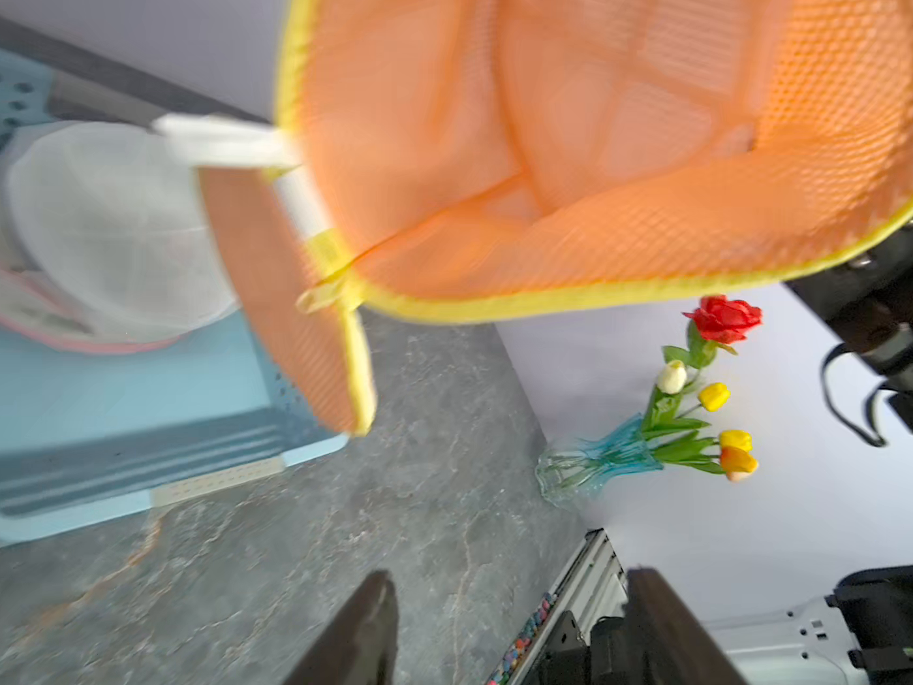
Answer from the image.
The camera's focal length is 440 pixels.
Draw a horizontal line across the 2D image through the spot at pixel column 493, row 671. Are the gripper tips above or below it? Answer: above
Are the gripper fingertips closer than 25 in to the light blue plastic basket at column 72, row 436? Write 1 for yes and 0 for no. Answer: 1
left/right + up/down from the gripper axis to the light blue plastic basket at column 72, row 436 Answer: 11.5 in to the left, 3.8 in down
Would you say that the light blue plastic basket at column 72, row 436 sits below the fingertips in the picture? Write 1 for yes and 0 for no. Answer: 0
